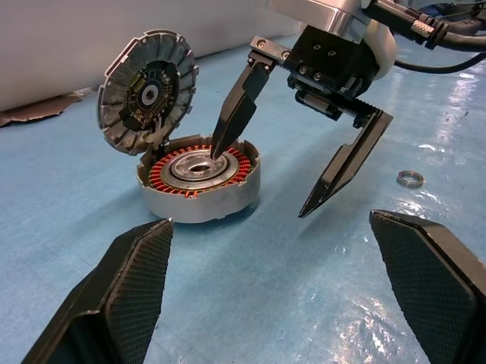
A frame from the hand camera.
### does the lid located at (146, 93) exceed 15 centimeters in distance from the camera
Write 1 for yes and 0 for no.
1

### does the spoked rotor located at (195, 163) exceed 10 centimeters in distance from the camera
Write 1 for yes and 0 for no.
1

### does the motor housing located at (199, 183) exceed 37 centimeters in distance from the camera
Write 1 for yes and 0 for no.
0

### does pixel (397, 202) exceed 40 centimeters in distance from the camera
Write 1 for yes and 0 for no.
0

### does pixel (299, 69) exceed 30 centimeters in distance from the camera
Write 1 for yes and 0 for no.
0

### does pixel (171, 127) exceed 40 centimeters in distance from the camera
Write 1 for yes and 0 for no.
0

